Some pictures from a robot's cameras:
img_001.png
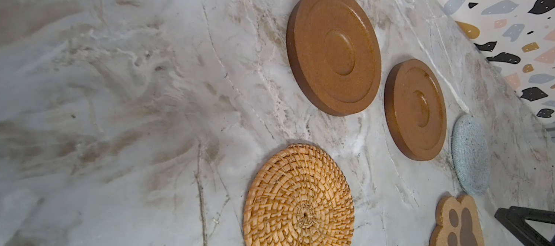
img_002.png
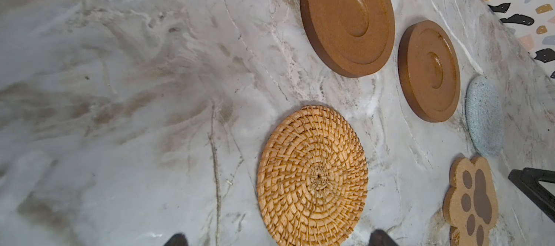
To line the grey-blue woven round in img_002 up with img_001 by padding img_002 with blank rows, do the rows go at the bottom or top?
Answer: top
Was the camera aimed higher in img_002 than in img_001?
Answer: no
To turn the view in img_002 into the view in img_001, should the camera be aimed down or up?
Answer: up
